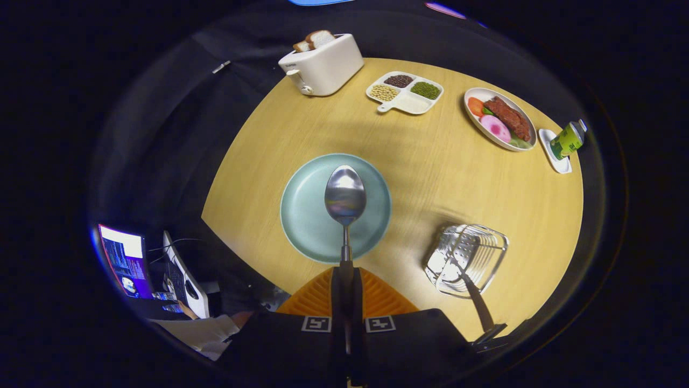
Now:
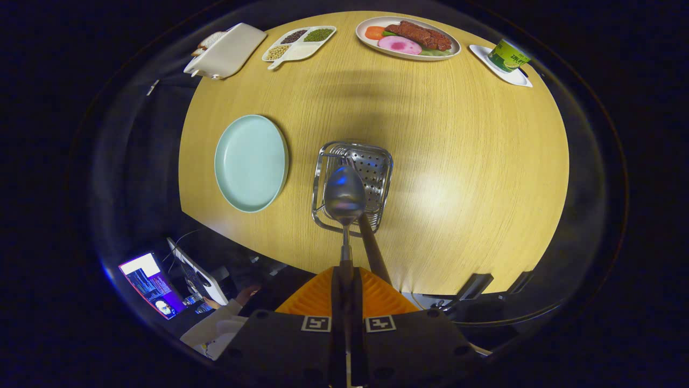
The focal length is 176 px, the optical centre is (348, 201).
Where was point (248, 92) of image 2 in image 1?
[343, 126]
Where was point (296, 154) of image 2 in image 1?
[394, 214]
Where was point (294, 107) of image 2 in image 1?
[400, 165]
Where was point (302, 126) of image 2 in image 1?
[406, 187]
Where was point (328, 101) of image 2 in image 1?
[435, 170]
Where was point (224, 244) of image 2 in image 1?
[227, 266]
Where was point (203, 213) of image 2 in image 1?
[233, 235]
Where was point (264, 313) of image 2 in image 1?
on the gripper
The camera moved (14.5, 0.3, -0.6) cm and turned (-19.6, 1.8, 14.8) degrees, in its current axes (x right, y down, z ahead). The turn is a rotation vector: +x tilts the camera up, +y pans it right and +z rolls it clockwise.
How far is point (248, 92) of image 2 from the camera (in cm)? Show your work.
Same point in image 1: (343, 126)
Lens distortion: too large to triangulate
Depth by eye ~ 27.3 cm
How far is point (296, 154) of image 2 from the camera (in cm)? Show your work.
Same point in image 1: (394, 214)
Lens distortion: too large to triangulate
Depth by eye ~ 28.0 cm
